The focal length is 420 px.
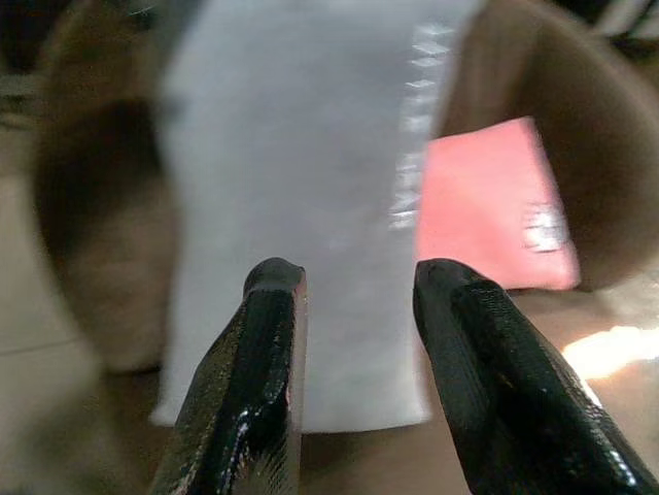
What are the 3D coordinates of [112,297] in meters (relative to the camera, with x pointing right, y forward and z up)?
(-0.192, 0.371, -0.048)

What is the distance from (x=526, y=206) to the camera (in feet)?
1.78

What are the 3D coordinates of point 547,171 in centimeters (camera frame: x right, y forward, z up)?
(32.2, 61.6, 10.6)

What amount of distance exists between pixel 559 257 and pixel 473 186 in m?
0.15

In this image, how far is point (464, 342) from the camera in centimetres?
7.0

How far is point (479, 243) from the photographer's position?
511 millimetres

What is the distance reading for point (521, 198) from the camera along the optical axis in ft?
1.78

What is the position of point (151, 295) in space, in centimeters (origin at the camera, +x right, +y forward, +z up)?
(-16.5, 39.0, -4.8)

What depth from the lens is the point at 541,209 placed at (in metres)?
0.55

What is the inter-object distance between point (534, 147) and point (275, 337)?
605mm

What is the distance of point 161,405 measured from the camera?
1.337 feet

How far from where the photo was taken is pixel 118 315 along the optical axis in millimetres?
378

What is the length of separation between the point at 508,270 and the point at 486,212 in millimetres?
77

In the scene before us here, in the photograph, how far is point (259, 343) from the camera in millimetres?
65

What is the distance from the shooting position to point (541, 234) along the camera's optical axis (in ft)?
1.78
